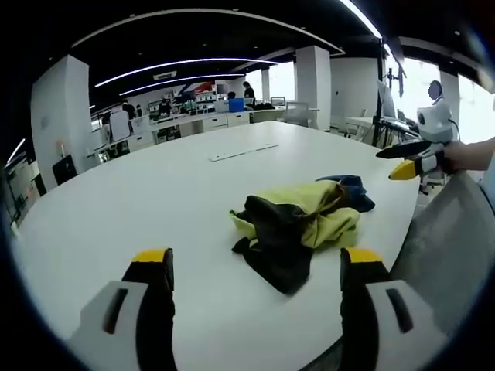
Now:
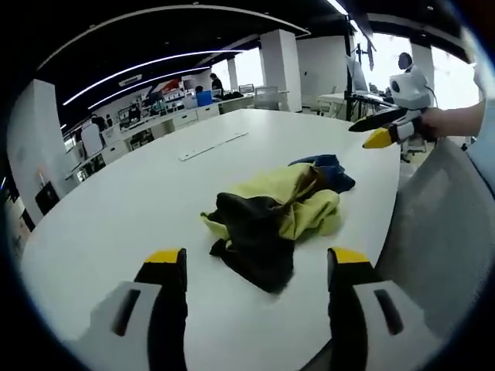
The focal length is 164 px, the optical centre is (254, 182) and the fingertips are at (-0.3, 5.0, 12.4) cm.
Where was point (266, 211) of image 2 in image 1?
[293, 217]
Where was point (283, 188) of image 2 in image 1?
[310, 200]
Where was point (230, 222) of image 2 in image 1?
[257, 223]
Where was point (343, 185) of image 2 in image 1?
[364, 206]
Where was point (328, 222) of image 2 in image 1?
[346, 236]
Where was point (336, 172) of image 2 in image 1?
[358, 193]
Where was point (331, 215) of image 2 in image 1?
[350, 230]
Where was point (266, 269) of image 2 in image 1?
[285, 271]
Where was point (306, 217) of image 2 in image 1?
[327, 229]
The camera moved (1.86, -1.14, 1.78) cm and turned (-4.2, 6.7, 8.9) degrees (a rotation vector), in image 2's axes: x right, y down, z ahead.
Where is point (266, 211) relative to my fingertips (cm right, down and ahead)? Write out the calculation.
Match in image 1: (293, 217)
Lens distortion: too large to triangulate
Depth by eye ≈ 21.2 cm
Right of the camera = (x - centre x) · depth / focal length = (266 - 254) · 21.2 / 164 = 1.6 cm
Down from the camera = (y - centre y) · depth / focal length = (211 - 182) · 21.2 / 164 = 3.7 cm
Offset = (right, down, depth) - fingertips = (1.6, 3.7, 21.2) - (-0.3, 5.0, 12.4) = (1.9, -1.3, 8.8) cm
Between the fingers? no
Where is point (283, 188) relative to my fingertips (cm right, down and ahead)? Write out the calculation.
Match in image 1: (310, 200)
Lens distortion: small
Corrected for the turn = (310, 200) rotated by (4.2, -6.7, -8.9) degrees = (290, 180)
Parallax in y = 180 - 188 = -8 px, too small to triangulate
Depth by eye ≈ 26.3 cm
Right of the camera = (x - centre x) · depth / focal length = (283 - 254) · 26.3 / 164 = 4.7 cm
Down from the camera = (y - centre y) · depth / focal length = (188 - 182) · 26.3 / 164 = 1.0 cm
Offset = (right, down, depth) - fingertips = (4.7, 1.0, 26.3) - (-0.3, 5.0, 12.4) = (5.0, -4.0, 13.9) cm
Between the fingers? no
